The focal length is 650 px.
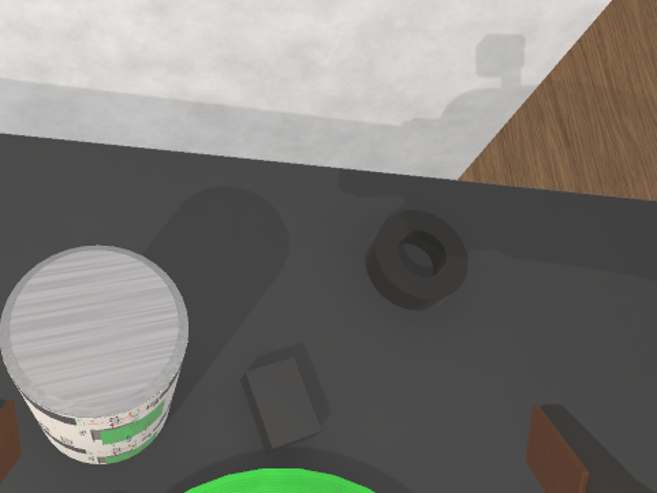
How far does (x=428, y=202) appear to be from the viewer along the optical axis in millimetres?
447

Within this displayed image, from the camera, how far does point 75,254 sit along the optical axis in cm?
23.5

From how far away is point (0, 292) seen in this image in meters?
0.34

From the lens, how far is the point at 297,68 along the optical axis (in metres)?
0.86

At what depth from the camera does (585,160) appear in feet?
4.93

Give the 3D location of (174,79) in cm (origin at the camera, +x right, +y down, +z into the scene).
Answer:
(-20.7, -22.1, 86.0)

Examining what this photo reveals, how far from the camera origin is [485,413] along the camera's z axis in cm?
38.9

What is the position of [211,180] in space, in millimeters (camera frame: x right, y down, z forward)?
(-75, -41, 407)

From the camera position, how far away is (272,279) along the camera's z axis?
0.39 metres

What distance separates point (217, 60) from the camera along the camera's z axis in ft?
2.74
